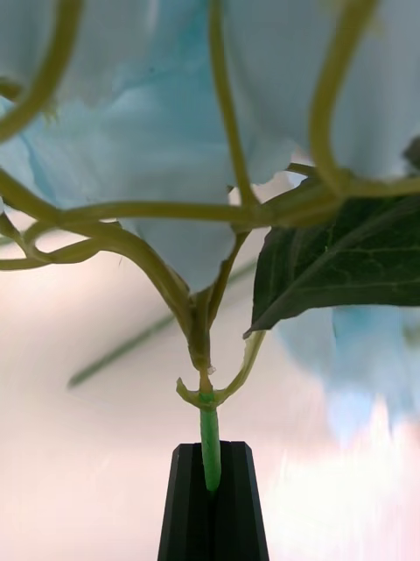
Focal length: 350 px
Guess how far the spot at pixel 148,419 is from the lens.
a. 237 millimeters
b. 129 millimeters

a.

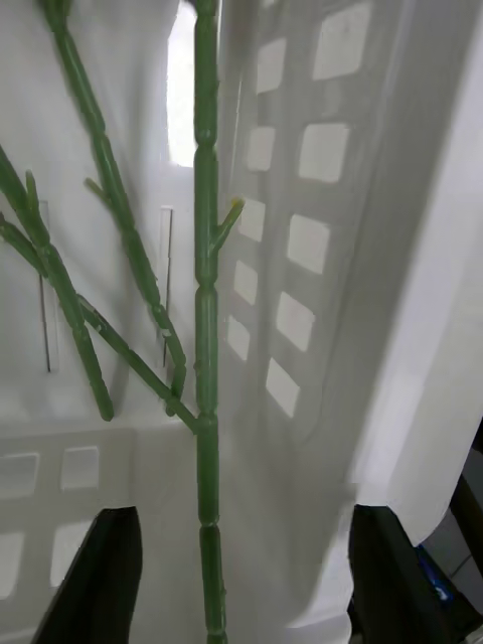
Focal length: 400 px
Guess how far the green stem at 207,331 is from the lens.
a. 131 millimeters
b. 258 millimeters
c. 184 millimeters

c.

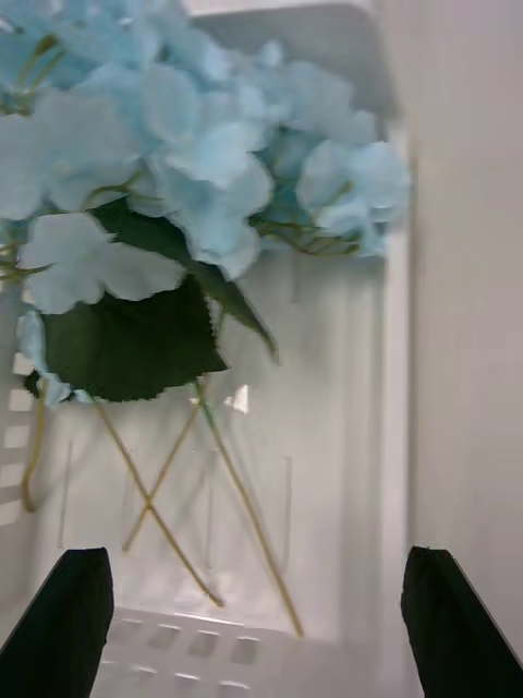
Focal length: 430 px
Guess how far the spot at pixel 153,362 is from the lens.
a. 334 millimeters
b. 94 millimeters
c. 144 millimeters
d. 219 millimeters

d.

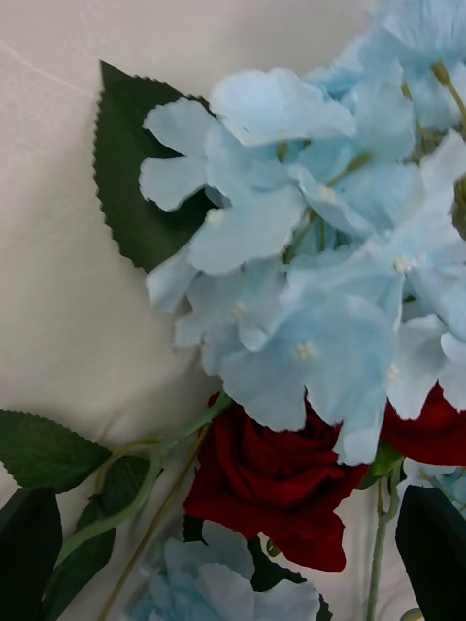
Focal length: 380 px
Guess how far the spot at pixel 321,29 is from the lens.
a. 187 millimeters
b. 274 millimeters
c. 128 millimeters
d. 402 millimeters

a.

